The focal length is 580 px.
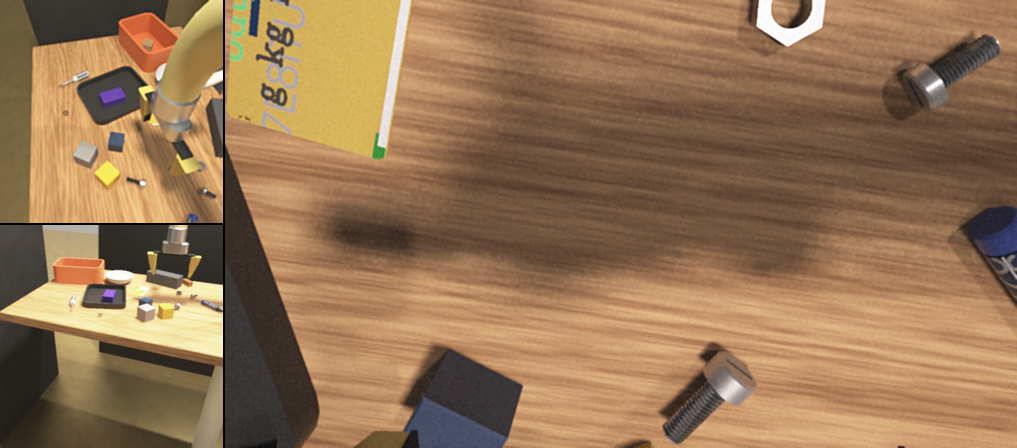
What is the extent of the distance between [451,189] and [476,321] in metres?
0.05

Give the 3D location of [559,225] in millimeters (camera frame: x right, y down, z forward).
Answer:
(-22, 1, 205)

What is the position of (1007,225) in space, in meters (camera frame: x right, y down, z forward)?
(0.126, 0.000, 0.188)

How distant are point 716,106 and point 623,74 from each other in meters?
0.03

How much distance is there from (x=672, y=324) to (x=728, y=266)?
3.1 centimetres

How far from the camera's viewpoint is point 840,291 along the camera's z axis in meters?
0.21

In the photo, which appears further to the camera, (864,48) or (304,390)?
(304,390)

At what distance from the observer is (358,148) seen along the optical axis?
0.644 ft

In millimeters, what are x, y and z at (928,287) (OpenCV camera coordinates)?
(113, 23, 212)

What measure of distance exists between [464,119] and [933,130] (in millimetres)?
157

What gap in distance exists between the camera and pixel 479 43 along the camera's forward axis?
7.29 inches

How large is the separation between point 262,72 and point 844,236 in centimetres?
20.5

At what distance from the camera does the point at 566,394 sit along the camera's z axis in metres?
0.23

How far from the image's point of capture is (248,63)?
0.614 ft

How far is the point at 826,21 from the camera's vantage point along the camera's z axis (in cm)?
18.2

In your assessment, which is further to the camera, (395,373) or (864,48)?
(395,373)

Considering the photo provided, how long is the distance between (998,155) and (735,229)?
0.09m

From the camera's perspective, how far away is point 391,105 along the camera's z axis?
19.1 centimetres

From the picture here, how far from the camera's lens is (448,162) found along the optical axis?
198 mm

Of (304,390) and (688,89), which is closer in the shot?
(688,89)

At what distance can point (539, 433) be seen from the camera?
0.23m
